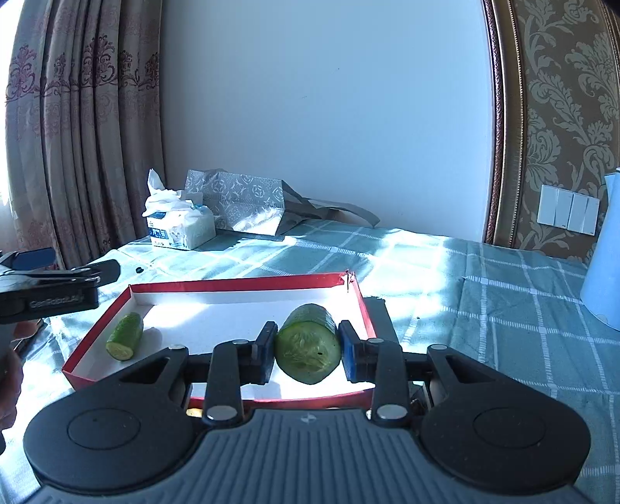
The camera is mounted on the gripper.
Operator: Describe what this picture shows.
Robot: A black gripper holds a piece of cucumber in front of a red and white tray with another cucumber piece in it, on a table covered with a blue-green checked cloth.
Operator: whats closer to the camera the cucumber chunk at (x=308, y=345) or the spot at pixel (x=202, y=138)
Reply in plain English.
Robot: In the comparison between the cucumber chunk at (x=308, y=345) and the spot at pixel (x=202, y=138), the closer to the camera is the cucumber chunk at (x=308, y=345).
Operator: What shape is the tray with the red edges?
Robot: The tray is rectangular.
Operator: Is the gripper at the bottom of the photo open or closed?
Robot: Closed around a cucumber piece
